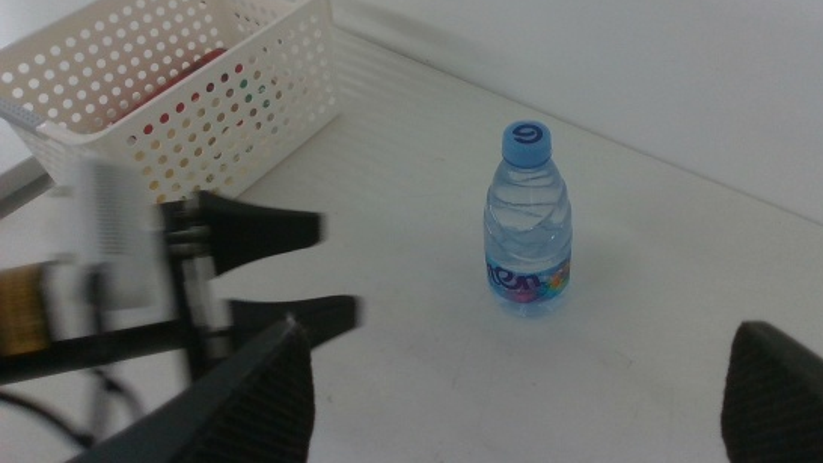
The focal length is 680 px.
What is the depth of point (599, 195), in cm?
62.2
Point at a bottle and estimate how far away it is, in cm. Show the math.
Pixel: (528, 222)
Edges: (484, 217), (572, 217)
Span in the image = 572 - 484 = 88 px
Real span ≈ 6.1 cm
Distance from the camera = focal length × real span / span in the image = 680 × 6.1 / 88 = 47.1 cm
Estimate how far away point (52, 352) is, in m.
0.302
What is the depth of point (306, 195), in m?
0.635
